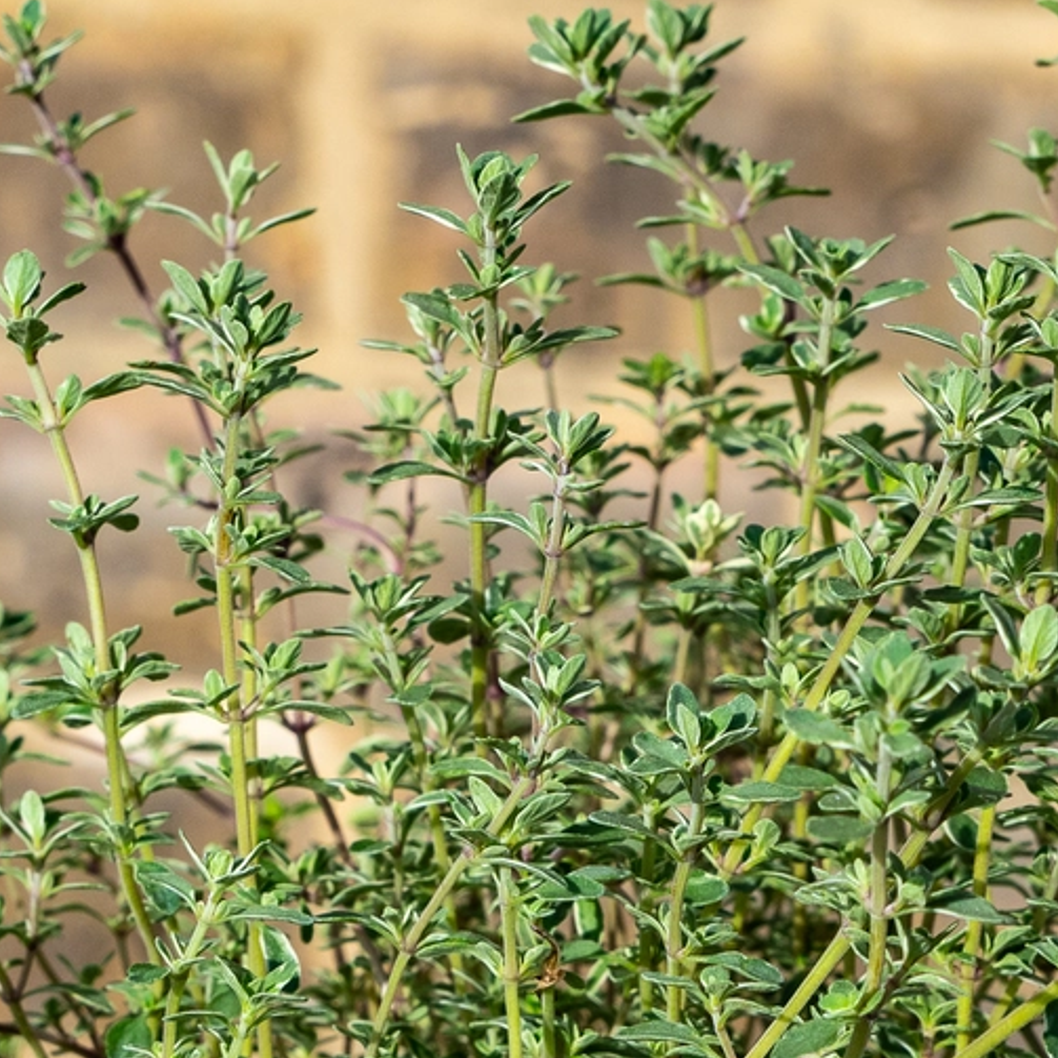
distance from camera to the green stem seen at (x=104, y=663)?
~30.7 cm.
